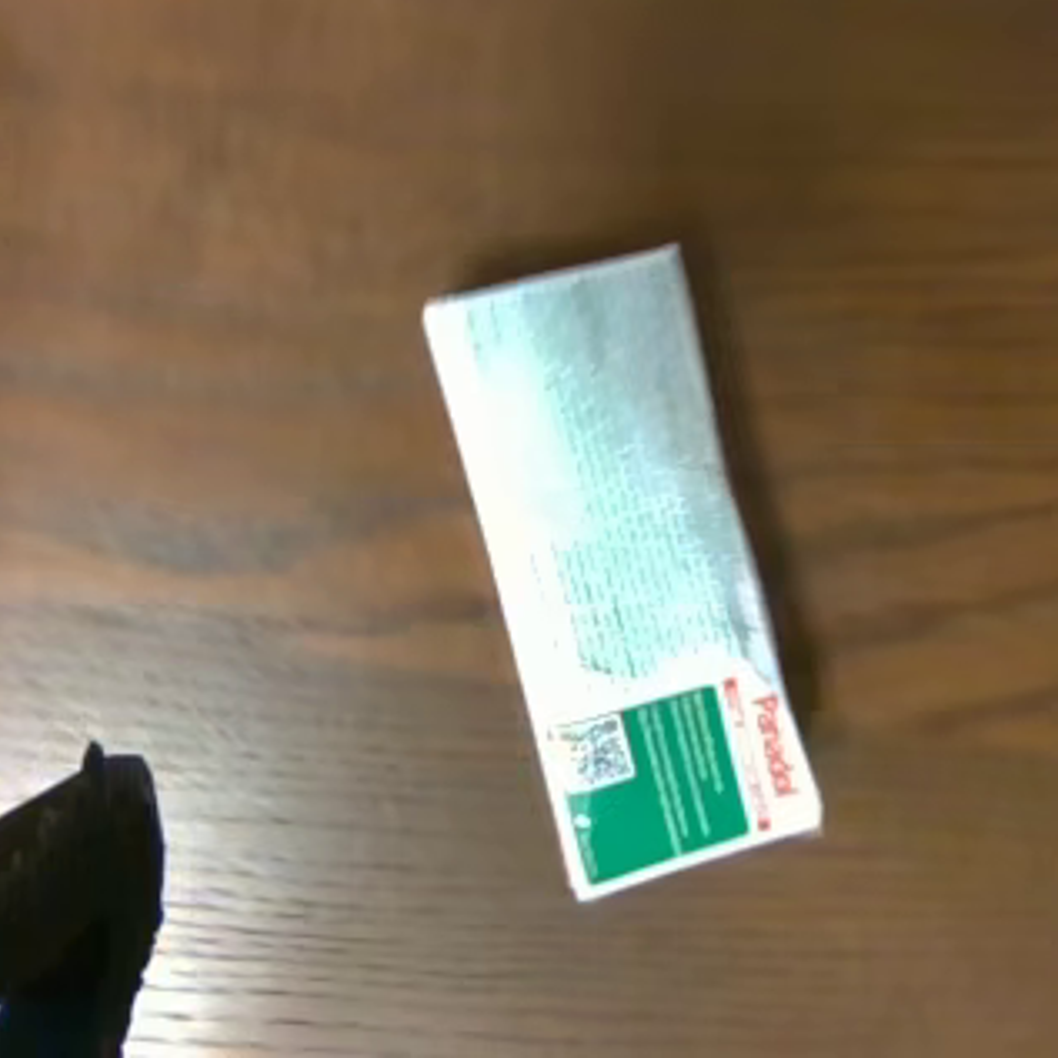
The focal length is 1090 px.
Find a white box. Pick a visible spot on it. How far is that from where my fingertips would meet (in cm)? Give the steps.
Where the fingertips would meet: at (612, 850), depth: about 9.5 cm
White box: at (622, 565), depth: about 20.8 cm
Ahead = object depth - fingertip depth = 20.8 - 9.5 = 11.3 cm
Right of the fingertips: about 0.2 cm
Down from the fingertips: about -1.3 cm
Straight-line distance = sqrt(ahead^2 + right^2 + down^2) = sqrt(11.3^2 + 0.2^2 + (-1.3)^2) = 11.4 cm
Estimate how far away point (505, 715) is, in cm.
23.6
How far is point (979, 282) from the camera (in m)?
0.244
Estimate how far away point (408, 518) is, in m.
0.233
